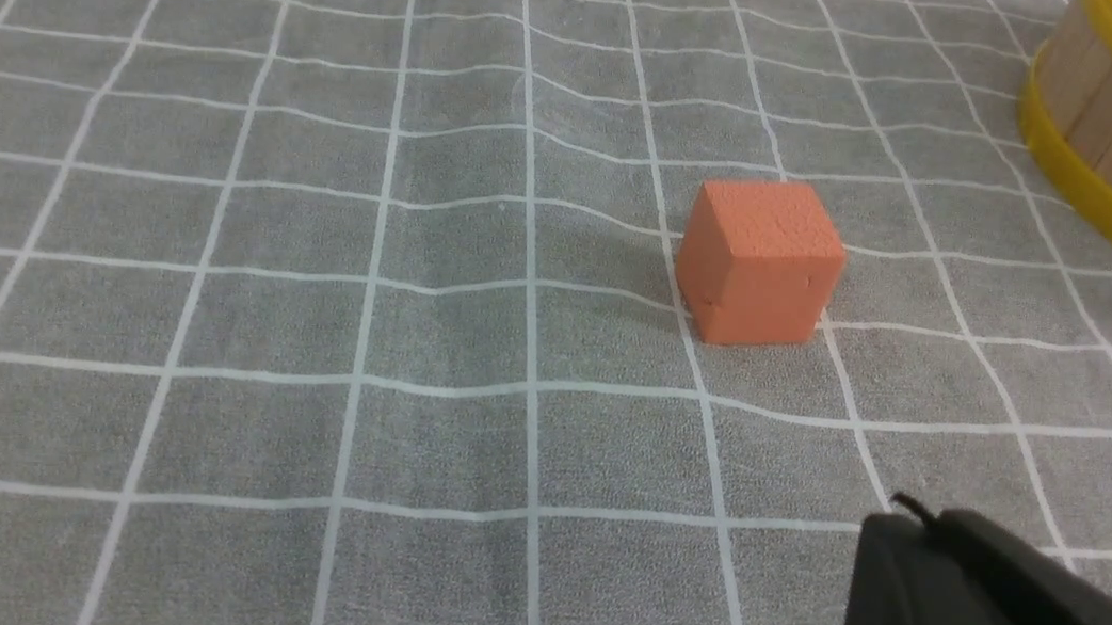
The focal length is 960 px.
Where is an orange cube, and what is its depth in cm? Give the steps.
Position in the image: (761, 250)
Edges: (676, 262), (843, 262)
Size in pixels = 843 - 676 = 167 px
Physical size: about 5.1 cm
Distance = focal length * physical size / size in pixels = 960 * 5.1 / 167 = 29.3 cm
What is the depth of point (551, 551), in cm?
22.7
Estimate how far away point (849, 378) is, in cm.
28.5
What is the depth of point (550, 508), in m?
0.236
